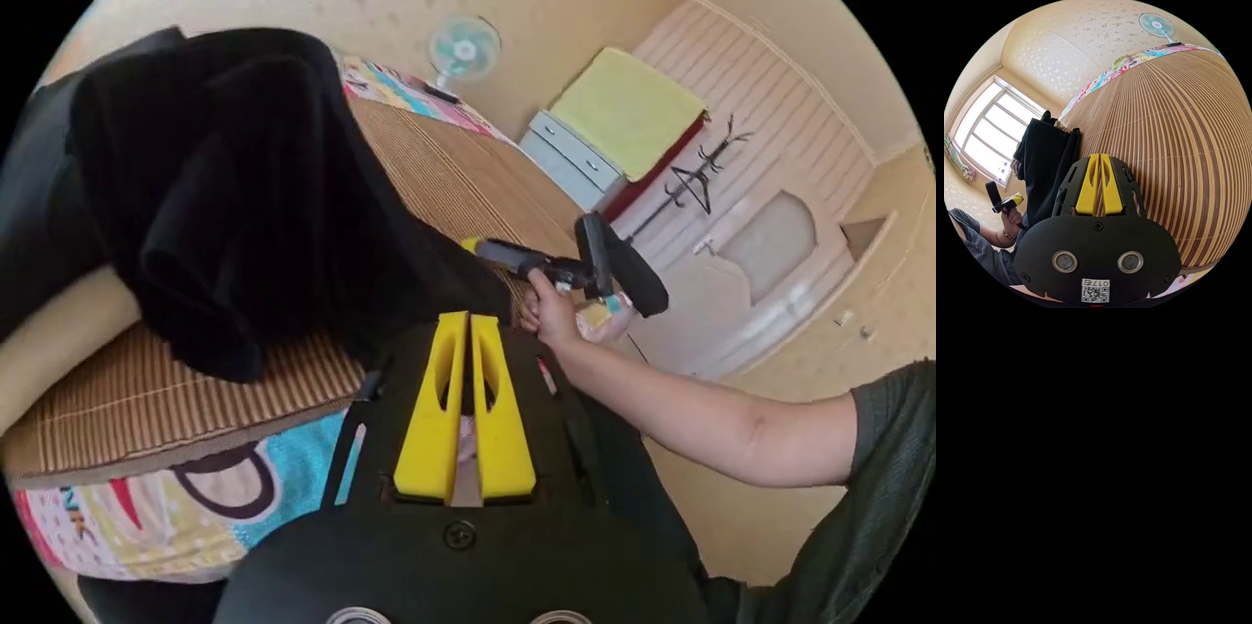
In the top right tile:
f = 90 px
Question: How far does the camera sit from the bamboo mat seen at x=1175, y=134 (inches)? Say it as you would aloud.
Answer: Five inches

Question: Of the point at x=1153, y=173 and the point at x=1144, y=139, which one is farther from the camera?
Answer: The point at x=1144, y=139

Question: Can you tell if the black pants seen at x=1047, y=164 is closer to the camera than the point at x=1141, y=190? (Y/N)
Answer: N

Question: What depth would a depth sensor at the camera report for the point at x=1144, y=174 (inches)? Say it as you would aloud.
Answer: Six inches

Question: am i right that the point at x=1048, y=228 is further from camera than the point at x=1151, y=139
(Y/N)
Answer: N

Question: The point at x=1155, y=142 is how far from the camera (inches)? Say it as you would aloud.
Answer: Six inches

Question: How far does the bamboo mat seen at x=1175, y=134 sit from the black pants seen at x=1047, y=164 (inches)? Say it as you would aloud.
Answer: Sixteen inches

